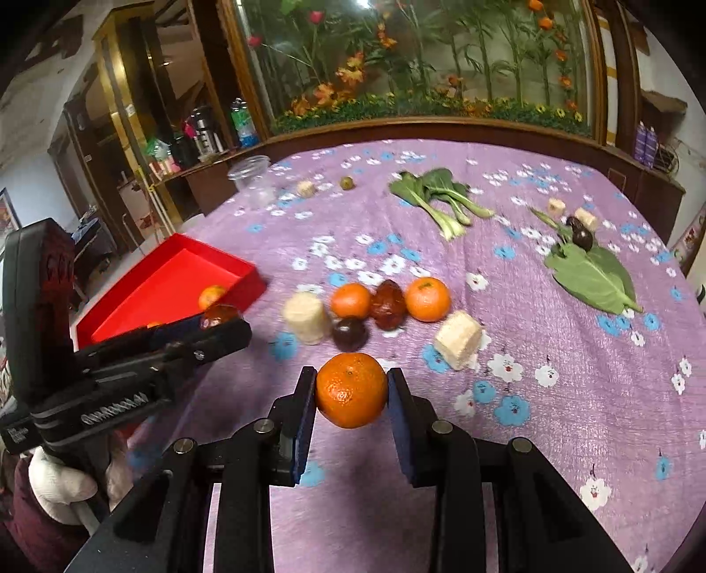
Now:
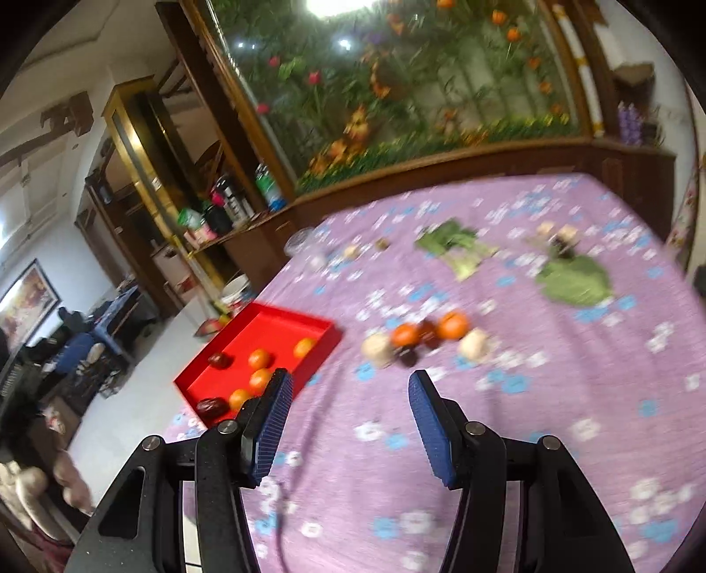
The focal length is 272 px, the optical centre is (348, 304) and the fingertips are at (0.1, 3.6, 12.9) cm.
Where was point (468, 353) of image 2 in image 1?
[446, 347]
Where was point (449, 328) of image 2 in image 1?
[420, 302]
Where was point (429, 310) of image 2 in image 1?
[392, 270]
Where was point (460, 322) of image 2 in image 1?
[438, 296]
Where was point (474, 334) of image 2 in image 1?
[456, 319]
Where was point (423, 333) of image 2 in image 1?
[378, 303]
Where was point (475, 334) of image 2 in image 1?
[458, 319]
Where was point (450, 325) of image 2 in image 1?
[422, 298]
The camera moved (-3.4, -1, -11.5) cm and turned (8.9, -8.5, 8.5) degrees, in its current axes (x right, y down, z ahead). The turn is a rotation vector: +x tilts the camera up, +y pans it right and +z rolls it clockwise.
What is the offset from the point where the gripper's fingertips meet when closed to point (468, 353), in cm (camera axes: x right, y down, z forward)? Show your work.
In image 1: (446, 347)
Lens distortion: too large to triangulate
Estimated depth ≈ 26.5 cm
Right of the camera ≈ 12.7 cm
Down from the camera ≈ 5.3 cm
From the fingertips = (right, down, depth) − fingertips = (12.7, 5.3, 26.5) − (0.1, 3.6, 12.9) = (12.6, 1.7, 13.6) cm
Between the fingers? no
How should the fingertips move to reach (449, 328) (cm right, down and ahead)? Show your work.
In image 1: (420, 302)
Lens distortion: too large to triangulate
Estimated depth ≈ 30.1 cm
Right of the camera ≈ 11.8 cm
Down from the camera ≈ 2.9 cm
From the fingertips = (right, down, depth) − fingertips = (11.8, 2.9, 30.1) − (0.1, 3.6, 12.9) = (11.7, -0.7, 17.2) cm
Between the fingers? no
